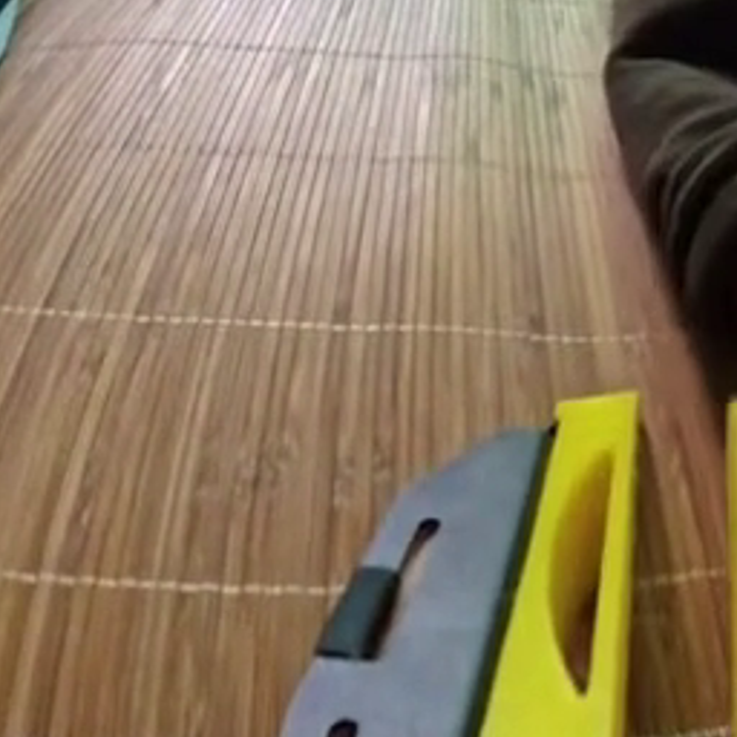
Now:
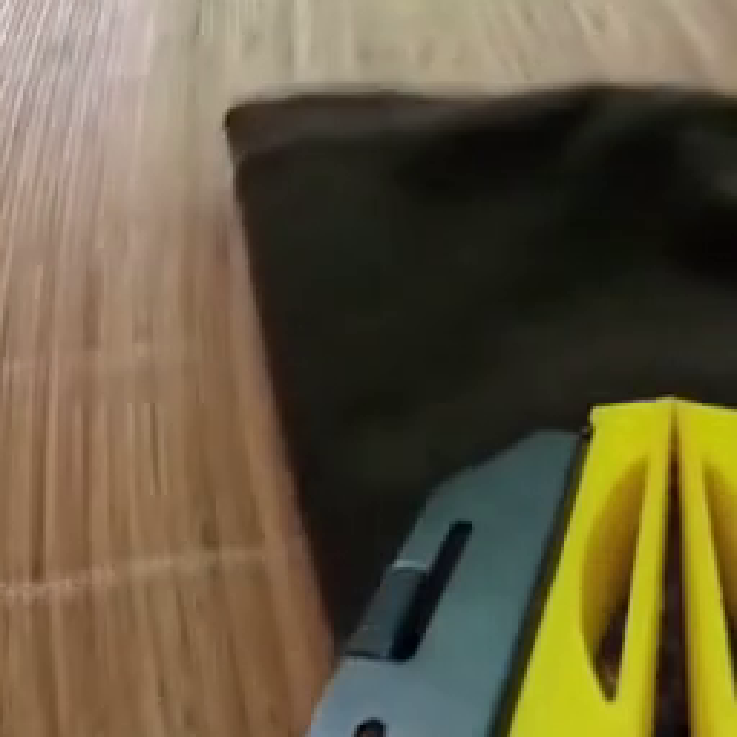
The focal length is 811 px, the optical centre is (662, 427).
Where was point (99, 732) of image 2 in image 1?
[383, 466]
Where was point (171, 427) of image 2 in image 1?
[500, 220]
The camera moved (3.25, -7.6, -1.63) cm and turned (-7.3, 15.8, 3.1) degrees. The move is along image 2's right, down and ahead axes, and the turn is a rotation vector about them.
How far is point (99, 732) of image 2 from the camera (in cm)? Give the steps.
Same point in image 1: (383, 466)
Lens distortion: too large to triangulate
Estimated depth ≈ 15.0 cm
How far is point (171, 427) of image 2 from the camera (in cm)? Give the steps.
Same point in image 1: (500, 220)
Lens distortion: too large to triangulate
Estimated depth ≈ 19.7 cm
